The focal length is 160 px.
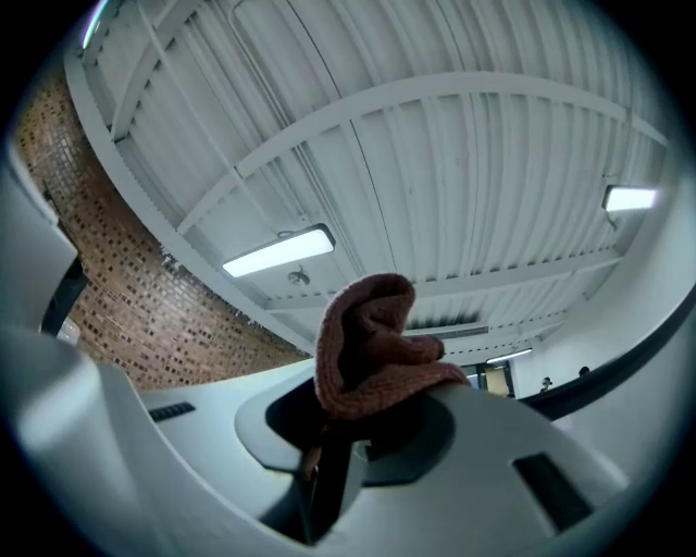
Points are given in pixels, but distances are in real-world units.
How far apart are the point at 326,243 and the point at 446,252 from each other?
1119mm

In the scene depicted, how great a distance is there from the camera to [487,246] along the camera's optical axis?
3.974ft

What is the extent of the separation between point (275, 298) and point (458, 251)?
97.33 inches

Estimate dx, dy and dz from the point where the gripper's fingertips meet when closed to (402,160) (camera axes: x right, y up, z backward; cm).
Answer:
(36.2, 77.0, -75.7)

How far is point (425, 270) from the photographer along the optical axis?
1.57 meters

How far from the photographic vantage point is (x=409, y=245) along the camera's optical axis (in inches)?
53.57

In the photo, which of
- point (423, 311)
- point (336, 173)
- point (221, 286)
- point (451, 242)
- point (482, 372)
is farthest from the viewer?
point (482, 372)

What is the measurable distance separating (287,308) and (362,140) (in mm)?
2163

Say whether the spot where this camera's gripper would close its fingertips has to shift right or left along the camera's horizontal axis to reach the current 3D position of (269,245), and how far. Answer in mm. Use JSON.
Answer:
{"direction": "left", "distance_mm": 502}

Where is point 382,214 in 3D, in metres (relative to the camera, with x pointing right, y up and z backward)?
(0.277, 0.463, -1.182)

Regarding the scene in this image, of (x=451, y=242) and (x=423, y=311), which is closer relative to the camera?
(x=451, y=242)

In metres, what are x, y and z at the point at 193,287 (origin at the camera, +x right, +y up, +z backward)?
(-1.723, -0.132, -1.455)

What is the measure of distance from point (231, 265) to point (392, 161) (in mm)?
1470

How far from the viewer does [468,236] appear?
117.1 cm

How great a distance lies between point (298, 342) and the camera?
2.96 m

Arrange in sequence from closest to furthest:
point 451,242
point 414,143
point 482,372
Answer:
1. point 414,143
2. point 451,242
3. point 482,372

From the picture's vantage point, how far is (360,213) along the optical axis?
3.952 ft

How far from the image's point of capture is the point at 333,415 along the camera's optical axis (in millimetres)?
71

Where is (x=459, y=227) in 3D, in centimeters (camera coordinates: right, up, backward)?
(91.8, 38.9, -114.2)

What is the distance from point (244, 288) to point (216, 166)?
1.60 meters

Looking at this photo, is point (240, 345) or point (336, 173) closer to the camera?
point (336, 173)

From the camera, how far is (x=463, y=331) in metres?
1.97

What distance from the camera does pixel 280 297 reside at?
2.41 meters

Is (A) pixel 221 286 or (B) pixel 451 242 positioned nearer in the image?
(B) pixel 451 242

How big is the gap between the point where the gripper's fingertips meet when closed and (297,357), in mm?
3270

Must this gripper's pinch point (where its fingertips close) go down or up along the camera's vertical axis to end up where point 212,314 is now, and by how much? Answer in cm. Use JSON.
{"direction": "down", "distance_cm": 41.5}

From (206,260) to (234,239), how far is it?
527 millimetres
